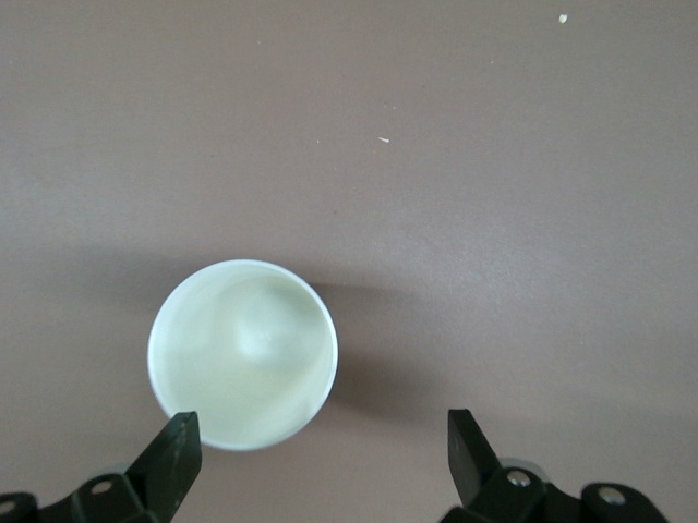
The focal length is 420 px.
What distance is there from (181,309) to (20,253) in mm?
151

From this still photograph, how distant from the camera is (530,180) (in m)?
0.244

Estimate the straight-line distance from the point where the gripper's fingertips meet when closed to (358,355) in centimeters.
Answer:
8.4

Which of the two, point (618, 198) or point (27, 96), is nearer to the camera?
point (618, 198)

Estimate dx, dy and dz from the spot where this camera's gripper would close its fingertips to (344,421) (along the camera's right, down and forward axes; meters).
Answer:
(0.006, 0.032, 0.082)

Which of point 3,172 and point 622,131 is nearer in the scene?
point 622,131

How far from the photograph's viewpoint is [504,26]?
24.7cm

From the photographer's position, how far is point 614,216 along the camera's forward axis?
0.240m

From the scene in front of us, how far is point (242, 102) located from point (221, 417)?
180 mm

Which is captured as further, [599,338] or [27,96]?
[27,96]

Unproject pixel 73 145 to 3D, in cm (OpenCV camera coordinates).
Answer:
(-17.3, -7.4, 26.0)

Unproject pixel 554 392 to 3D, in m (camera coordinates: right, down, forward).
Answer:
(0.116, 0.074, 0.239)

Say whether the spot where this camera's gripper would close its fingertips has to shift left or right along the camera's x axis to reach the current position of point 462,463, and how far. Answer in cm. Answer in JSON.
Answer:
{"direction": "right", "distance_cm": 4.5}

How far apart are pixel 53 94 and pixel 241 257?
159mm

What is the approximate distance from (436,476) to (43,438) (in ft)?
0.782

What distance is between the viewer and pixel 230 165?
25.4 cm

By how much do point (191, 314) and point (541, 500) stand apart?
0.535ft

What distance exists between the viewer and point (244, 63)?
0.256m

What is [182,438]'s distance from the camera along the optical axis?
0.438ft

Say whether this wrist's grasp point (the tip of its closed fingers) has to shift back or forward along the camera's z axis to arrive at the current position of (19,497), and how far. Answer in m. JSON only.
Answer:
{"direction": "back", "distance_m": 0.064}

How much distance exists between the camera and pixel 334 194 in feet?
0.821

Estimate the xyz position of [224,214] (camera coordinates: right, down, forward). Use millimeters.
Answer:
(-77, -30, 254)

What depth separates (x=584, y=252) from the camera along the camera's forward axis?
240 mm

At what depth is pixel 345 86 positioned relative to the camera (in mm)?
252

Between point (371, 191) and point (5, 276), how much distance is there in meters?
0.233
